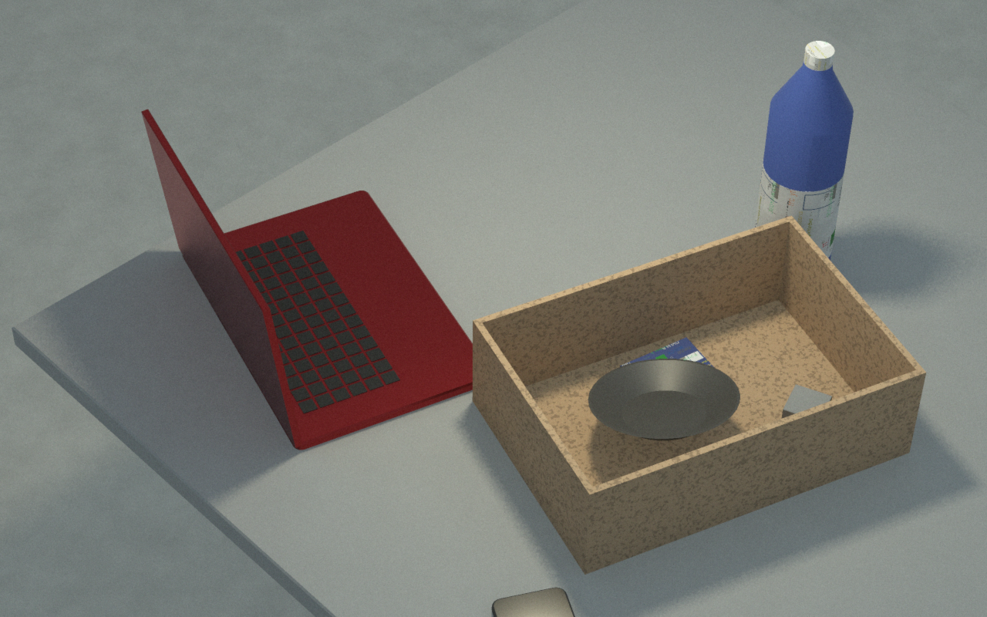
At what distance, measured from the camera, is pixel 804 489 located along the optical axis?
7.369 feet

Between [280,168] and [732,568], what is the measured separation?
5.411ft

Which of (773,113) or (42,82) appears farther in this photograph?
(42,82)

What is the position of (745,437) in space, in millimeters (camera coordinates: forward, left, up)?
(2141, -245, -126)

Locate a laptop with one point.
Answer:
(323,308)

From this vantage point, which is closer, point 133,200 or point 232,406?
point 232,406

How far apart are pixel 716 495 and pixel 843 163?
1.337ft

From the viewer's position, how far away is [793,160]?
7.623 ft

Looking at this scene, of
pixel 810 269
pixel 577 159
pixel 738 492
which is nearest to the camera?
pixel 738 492

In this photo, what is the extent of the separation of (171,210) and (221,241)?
252 millimetres

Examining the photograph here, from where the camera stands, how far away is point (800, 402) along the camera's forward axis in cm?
228.1

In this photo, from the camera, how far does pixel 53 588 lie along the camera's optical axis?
3004 mm

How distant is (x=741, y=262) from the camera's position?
7.795 feet

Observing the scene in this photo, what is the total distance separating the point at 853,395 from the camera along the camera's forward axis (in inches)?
85.93

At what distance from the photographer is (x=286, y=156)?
3.66 m

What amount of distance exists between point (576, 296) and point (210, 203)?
1.40m

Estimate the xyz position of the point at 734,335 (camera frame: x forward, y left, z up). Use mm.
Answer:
(2407, -263, -30)

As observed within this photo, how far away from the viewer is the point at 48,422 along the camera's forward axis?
3.23 meters
